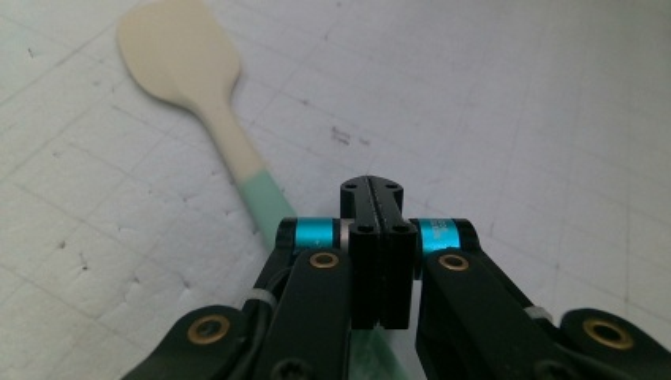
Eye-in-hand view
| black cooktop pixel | No black cooktop visible |
| farthest of pixel (466, 239) and pixel (648, 165) | Pixel (648, 165) |
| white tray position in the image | White tray not visible |
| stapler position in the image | No stapler in this image |
| spatula position in the image | (208, 102) |
